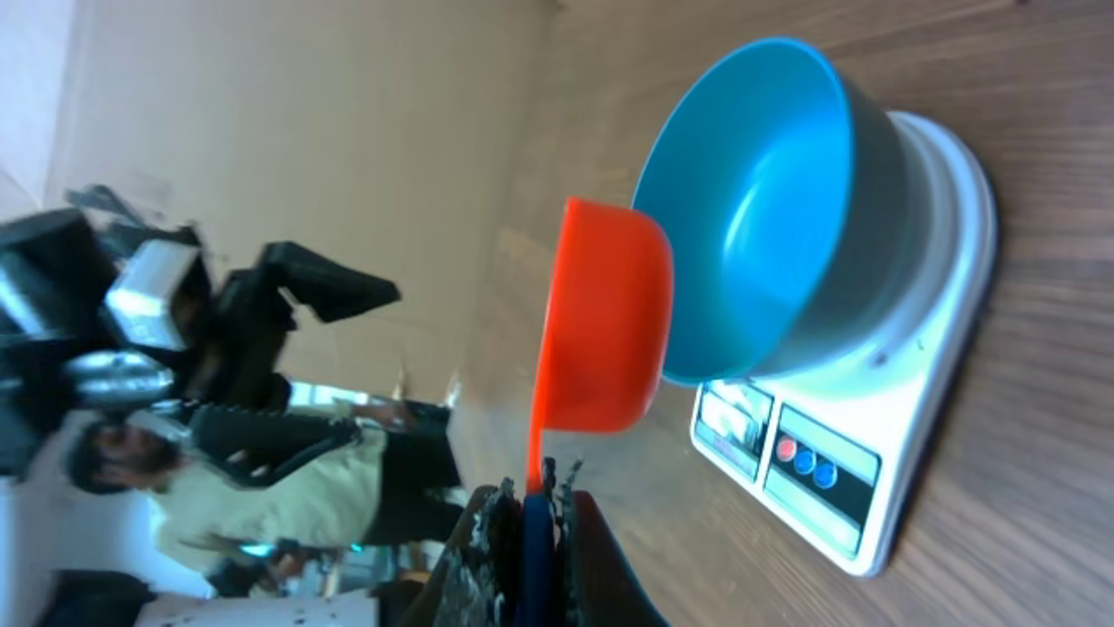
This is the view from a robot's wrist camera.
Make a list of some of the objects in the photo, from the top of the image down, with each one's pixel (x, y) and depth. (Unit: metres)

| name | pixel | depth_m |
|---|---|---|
| blue bowl | [777, 188] | 0.323 |
| white kitchen scale | [832, 448] | 0.281 |

